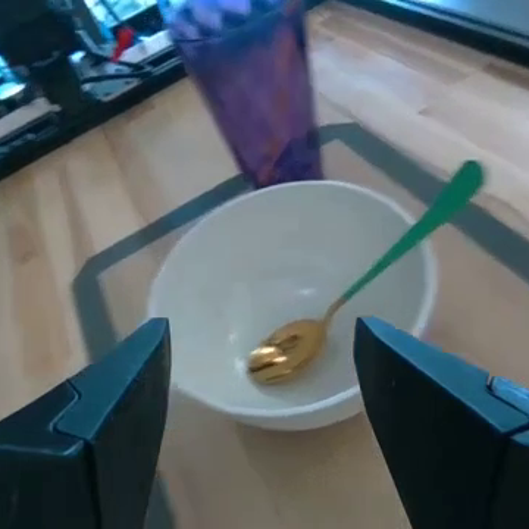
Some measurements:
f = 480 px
### Left or right: where is the green handle near (x=460, y=190) relative to the jaws? Use a full sentence.
From the hand's current position, the green handle near (x=460, y=190) is to the right.

### Before grasping the spoon near (x=291, y=347), what lateral and vertical alignment move is needed? I need it in millimetres. Use a full sentence.
The end effector points straight at the spoon near (x=291, y=347) after shifting 26 mm right and 88 mm down.

### What advance is still needed to bring the fingertips level with the spoon near (x=291, y=347)? I need it in millimetres. Use a full sentence.
The along-axis distance from the fingertips to the spoon near (x=291, y=347) works out to 144 mm.

